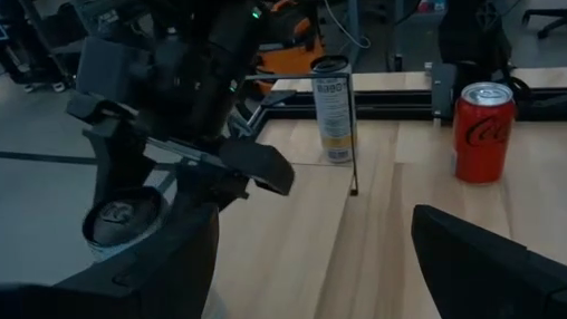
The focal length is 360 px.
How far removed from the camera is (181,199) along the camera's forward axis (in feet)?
0.768

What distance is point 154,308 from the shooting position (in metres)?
0.064

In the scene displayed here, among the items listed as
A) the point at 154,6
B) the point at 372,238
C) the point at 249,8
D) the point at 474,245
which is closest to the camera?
the point at 474,245

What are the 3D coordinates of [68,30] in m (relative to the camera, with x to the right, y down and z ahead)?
(-2.193, -1.316, 3.720)

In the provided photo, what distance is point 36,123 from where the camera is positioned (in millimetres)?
3248

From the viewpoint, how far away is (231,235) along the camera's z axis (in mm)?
426

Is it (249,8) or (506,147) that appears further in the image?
(506,147)

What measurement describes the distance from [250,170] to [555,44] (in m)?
3.236

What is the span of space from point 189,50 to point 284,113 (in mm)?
487

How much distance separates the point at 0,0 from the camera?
3439 mm

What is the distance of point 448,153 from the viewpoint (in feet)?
1.752

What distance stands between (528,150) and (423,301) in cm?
30.0

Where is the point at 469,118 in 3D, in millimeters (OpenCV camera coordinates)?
(220, -48, 422)

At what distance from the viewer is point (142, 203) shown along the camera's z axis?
0.250 meters

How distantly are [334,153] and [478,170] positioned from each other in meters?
0.196

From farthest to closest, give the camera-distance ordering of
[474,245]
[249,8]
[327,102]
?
1. [327,102]
2. [249,8]
3. [474,245]

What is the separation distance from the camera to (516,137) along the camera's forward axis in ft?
1.752

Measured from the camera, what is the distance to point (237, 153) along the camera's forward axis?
0.702 feet

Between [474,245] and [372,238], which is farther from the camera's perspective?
[372,238]

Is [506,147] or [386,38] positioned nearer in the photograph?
[506,147]

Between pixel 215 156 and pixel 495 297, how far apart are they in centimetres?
17.6

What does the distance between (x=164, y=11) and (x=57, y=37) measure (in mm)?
4261

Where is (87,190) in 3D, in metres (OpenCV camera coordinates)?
(-1.206, 0.189, 2.241)
